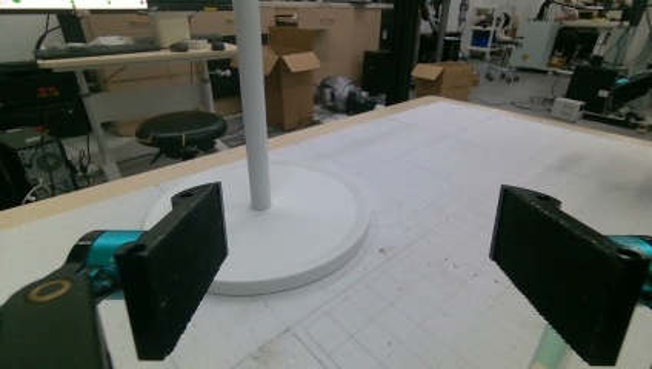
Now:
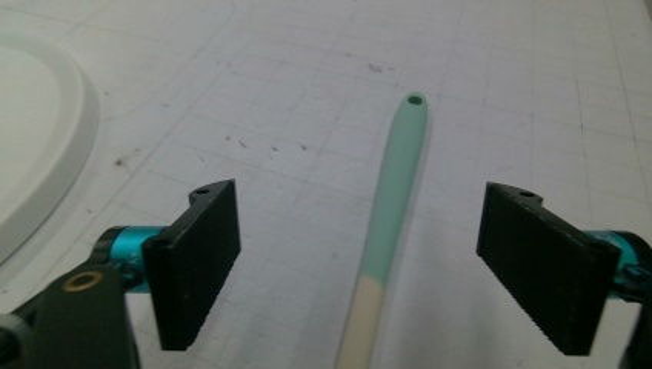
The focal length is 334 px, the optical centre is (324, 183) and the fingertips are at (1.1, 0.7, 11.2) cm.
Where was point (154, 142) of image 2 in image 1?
[401, 246]
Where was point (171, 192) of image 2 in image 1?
[410, 276]
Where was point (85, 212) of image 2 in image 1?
[362, 269]
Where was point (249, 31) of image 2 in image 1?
[462, 202]
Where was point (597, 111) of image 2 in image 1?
out of view
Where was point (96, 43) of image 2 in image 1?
[368, 185]
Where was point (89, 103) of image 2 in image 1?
[369, 215]
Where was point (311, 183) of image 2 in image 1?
[500, 302]
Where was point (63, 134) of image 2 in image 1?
[359, 227]
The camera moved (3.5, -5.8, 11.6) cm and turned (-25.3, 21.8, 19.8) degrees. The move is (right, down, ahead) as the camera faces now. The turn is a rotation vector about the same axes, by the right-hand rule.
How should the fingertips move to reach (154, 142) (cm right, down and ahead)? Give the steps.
Match in image 1: (401, 246)
Lens distortion: small
Without the rotation = (401, 246) rotated by (25.3, -21.8, -19.8) degrees = (264, 89)
Shift in x = 264 - 154 = 110 px
Pixels from centre = 264 - 324 = -60 px
Depth = (focal length * move right - pixels from centre * move ahead) / shift = (334 * 3.5 - (-60) * 11.6) / 110 = (1169 - (-696)) / 110 = 1865 / 110 = 17.0 cm
Right of the camera = (x - centre x) * depth / focal length = (154 - 324) * 17.0 / 334 = -8.7 cm
Down from the camera = (y - centre y) * depth / focal length = (142 - 183) * 17.0 / 334 = -2.1 cm
From the fingertips = (right, down, depth) - fingertips = (-8.7, -2.1, 17.0) - (1.1, 0.7, 11.2) = (-9.8, -2.8, 5.8) cm
Would the fingertips close on that exact spot? no
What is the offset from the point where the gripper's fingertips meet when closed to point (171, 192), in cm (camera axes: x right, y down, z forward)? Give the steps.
Match in image 1: (410, 276)
Lens distortion: small
Without the rotation = (410, 276) rotated by (25.3, -21.8, -19.8) degrees = (281, 115)
Shift in x = 281 - 171 = 110 px
Pixels from centre = 281 - 324 = -43 px
Depth = (focal length * move right - pixels from centre * move ahead) / shift = (334 * 3.5 - (-43) * 11.6) / 110 = (1169 - (-498.8)) / 110 = 1667.8 / 110 = 15.2 cm
Right of the camera = (x - centre x) * depth / focal length = (171 - 324) * 15.2 / 334 = -7.0 cm
Down from the camera = (y - centre y) * depth / focal length = (192 - 183) * 15.2 / 334 = 0.4 cm
From the fingertips = (right, down, depth) - fingertips = (-7.0, 0.4, 15.2) - (1.1, 0.7, 11.2) = (-8.1, -0.3, 4.0) cm
Would the fingertips close on that exact spot? no
